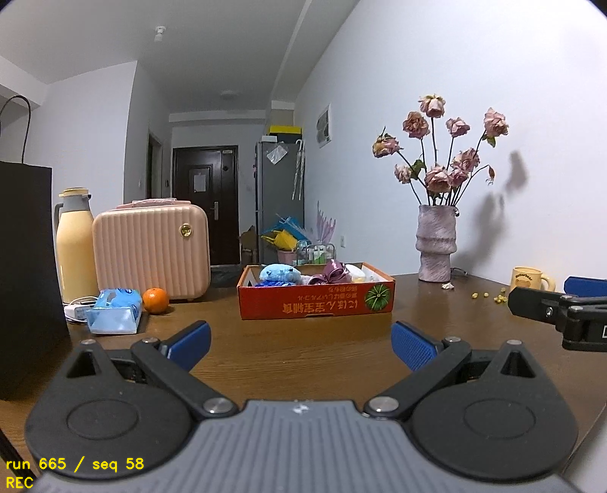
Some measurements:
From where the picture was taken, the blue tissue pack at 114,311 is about 43 centimeters away.
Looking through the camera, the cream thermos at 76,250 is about 56 centimeters away.
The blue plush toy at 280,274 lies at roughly 62 centimeters from the camera.
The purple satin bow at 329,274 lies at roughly 61 centimeters from the camera.
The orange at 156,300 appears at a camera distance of 56 centimeters.
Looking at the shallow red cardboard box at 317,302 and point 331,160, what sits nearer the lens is the shallow red cardboard box at 317,302.
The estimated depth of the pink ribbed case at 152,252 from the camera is 61 centimeters.
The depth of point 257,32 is 207 centimeters.
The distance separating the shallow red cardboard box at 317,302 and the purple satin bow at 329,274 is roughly 7 centimeters.
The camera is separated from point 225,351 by 42 centimeters.
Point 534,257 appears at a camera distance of 63 centimeters.
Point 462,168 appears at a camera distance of 67 centimeters.
